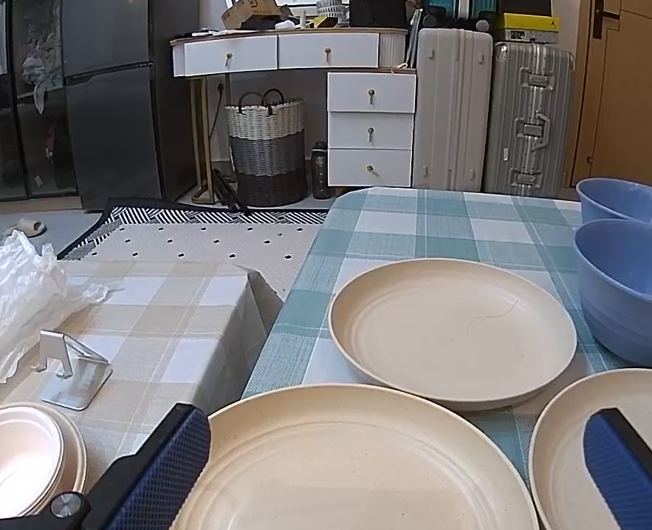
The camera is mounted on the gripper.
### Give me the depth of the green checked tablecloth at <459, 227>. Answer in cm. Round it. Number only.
65

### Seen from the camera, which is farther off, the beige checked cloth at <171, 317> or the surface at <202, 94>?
surface at <202, 94>

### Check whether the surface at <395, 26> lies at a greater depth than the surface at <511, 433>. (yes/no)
yes

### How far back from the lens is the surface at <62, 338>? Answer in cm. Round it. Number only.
46

